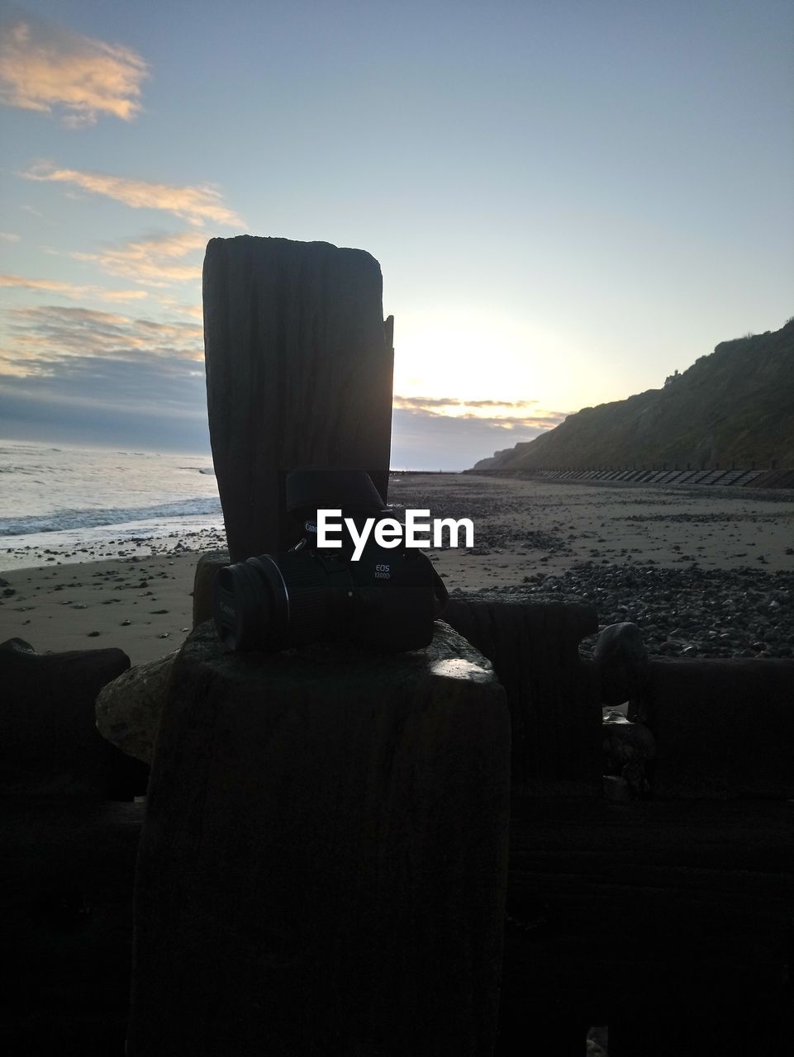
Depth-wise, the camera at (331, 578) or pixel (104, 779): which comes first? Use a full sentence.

When the camera at (331, 578) and pixel (104, 779) are compared by distance to the camera, the closer is the camera at (331, 578).

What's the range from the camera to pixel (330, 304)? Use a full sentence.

The estimated depth of pixel (330, 304) from the camera is 93.4 cm.

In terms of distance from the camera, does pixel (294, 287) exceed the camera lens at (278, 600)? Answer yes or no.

yes

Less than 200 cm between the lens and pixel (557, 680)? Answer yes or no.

yes

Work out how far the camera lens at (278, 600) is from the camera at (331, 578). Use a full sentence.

The distance separating the camera lens at (278, 600) and the camera at (331, 578) is roughly 5.0 cm.

